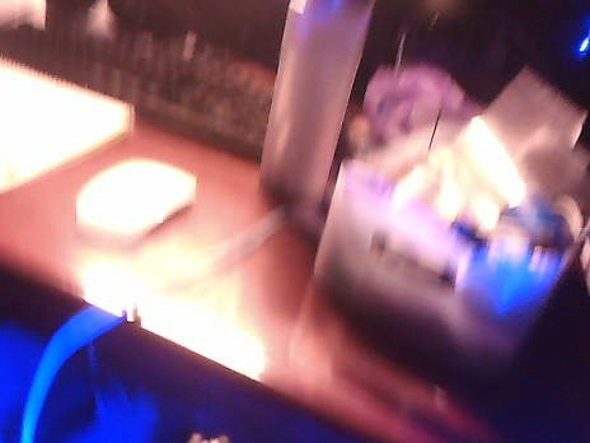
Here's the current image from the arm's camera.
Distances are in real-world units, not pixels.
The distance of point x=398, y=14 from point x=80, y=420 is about 97.0 cm.
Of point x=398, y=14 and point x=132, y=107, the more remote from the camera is point x=398, y=14.
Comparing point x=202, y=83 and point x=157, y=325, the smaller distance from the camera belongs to point x=157, y=325.
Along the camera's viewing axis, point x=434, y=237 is 35.1 cm out.
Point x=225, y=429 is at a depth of 35.0 cm.
